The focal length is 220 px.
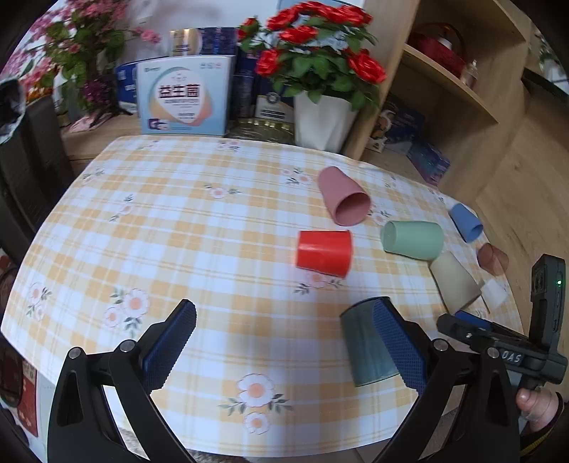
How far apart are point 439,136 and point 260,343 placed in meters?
0.925

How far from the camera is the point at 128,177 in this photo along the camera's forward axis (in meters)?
0.351

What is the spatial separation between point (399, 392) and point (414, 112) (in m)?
0.876

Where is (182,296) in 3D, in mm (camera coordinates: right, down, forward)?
(-122, 73, 238)

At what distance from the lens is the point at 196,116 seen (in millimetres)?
510

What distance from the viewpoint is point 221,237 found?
0.306 meters

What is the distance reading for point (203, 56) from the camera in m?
0.381

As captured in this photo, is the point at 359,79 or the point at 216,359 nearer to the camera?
the point at 216,359

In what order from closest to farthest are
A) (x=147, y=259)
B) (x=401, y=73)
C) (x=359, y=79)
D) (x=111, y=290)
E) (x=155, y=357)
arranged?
(x=155, y=357)
(x=111, y=290)
(x=147, y=259)
(x=359, y=79)
(x=401, y=73)

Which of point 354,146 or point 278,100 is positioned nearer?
point 354,146

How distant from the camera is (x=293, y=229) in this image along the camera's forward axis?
34.4 cm

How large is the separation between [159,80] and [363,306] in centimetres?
67.9

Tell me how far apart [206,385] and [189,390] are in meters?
0.021

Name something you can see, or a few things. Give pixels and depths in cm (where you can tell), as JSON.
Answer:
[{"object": "pink cup", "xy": [343, 201]}, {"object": "red cup", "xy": [324, 252], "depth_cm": 26.3}, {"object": "beige cup", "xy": [455, 281], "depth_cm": 27.6}, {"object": "white cup", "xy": [495, 291]}, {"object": "brown cup", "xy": [492, 257]}, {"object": "wooden shelf", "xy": [448, 86]}]

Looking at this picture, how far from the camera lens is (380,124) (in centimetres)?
62.5

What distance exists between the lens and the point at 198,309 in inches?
9.19

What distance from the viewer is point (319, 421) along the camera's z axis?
6.79 inches

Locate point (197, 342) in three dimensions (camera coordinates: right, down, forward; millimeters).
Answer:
(-95, 117, 208)
